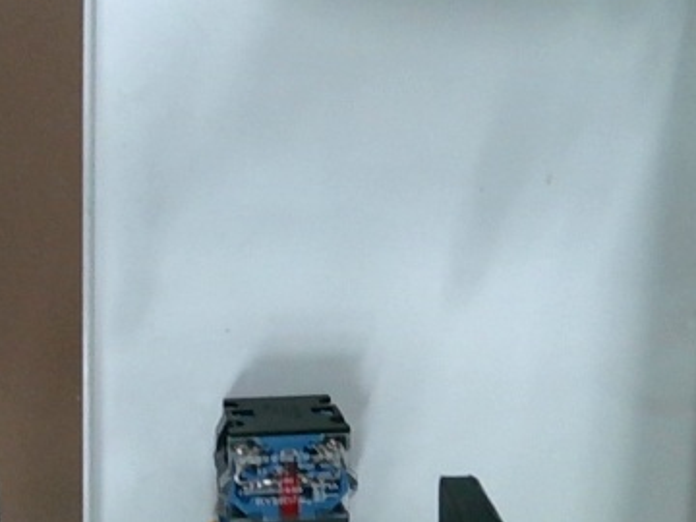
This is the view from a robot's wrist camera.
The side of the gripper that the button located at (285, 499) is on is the right.
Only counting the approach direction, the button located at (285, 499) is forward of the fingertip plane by 2.8cm.
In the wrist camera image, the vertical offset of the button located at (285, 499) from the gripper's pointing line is 1.6cm down.
